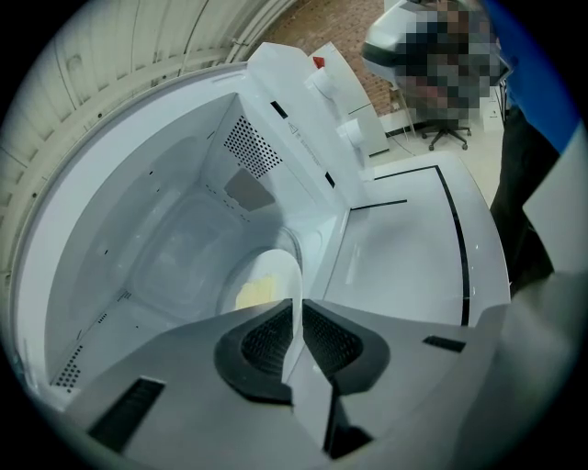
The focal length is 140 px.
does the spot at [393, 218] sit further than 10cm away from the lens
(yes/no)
yes

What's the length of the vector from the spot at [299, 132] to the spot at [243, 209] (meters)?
~0.189m

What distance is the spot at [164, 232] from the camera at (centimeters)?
Its depth is about 21.2cm.

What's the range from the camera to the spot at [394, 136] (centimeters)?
Maybe 137.2cm.

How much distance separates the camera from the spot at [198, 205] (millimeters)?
Maybe 256mm.

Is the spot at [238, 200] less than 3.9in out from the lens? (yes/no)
no

